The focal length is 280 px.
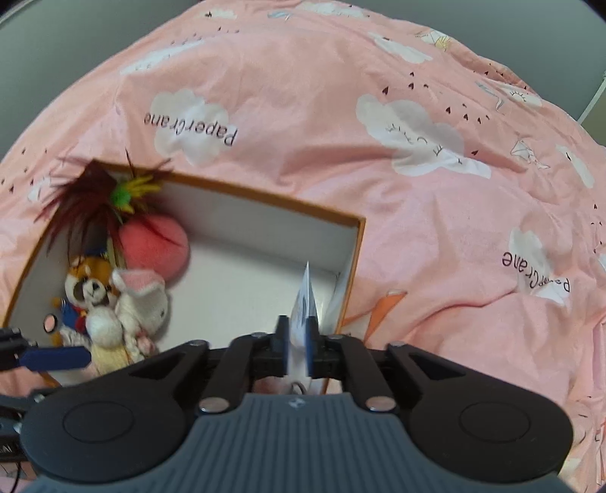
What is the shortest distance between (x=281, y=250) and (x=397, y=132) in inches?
10.35

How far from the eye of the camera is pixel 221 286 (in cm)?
30.1

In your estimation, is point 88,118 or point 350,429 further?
point 88,118

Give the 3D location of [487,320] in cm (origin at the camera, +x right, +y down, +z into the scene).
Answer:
(18.4, 6.3, 22.7)

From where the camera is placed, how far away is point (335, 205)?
1.084 feet

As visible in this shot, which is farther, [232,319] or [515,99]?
[515,99]

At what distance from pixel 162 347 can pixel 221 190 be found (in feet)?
0.571

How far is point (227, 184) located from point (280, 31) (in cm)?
37.7

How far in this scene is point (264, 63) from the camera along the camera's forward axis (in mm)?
348

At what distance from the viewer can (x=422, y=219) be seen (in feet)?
0.995

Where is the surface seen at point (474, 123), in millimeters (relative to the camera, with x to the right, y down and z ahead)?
(303, -228, 380)

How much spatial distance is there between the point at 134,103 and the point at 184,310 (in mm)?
341

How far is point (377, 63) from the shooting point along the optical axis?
386 mm

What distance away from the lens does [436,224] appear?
0.298m

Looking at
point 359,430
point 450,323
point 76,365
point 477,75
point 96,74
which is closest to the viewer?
point 359,430

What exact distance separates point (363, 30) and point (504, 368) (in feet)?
2.386

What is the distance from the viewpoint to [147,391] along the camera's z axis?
56mm

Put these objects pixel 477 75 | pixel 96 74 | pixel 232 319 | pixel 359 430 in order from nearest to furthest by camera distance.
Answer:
pixel 359 430, pixel 232 319, pixel 96 74, pixel 477 75

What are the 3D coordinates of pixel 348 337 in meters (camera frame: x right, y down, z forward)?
(0.019, 0.031, 0.103)

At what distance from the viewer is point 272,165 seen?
35.1 centimetres

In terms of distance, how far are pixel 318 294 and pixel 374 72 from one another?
0.370 metres

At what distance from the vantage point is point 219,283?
302 mm

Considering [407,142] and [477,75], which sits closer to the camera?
[407,142]
